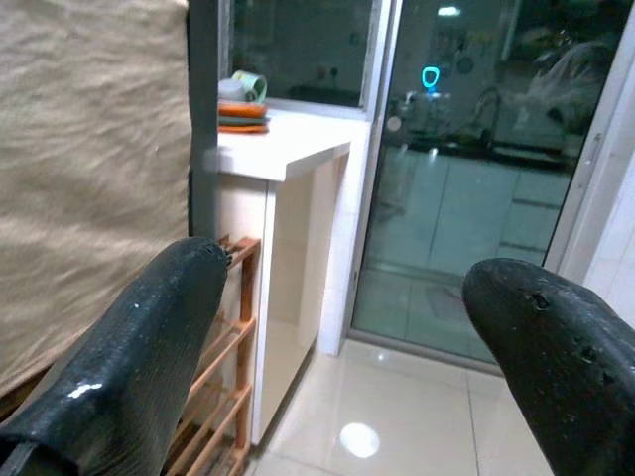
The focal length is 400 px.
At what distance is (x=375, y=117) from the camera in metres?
1.066

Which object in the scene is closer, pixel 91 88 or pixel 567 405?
pixel 567 405

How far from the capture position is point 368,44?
40.47 inches

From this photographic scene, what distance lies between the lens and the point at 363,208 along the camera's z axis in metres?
1.149

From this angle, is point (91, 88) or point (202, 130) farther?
point (202, 130)

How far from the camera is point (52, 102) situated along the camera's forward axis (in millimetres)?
318

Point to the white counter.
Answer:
(283, 149)

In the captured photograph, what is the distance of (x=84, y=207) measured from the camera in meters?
0.365

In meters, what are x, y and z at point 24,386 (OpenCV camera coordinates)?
(-0.257, 0.130, 0.345)

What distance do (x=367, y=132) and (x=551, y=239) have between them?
58.7 centimetres

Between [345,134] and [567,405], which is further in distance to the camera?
[345,134]

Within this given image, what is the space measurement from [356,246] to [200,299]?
1.101m

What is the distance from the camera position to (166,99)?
0.440 metres

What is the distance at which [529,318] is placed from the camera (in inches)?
3.00

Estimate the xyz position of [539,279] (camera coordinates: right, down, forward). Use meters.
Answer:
(0.042, 0.008, 0.077)

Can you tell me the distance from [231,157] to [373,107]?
1.591 ft

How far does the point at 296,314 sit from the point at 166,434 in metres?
0.927

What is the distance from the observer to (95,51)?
0.346 metres
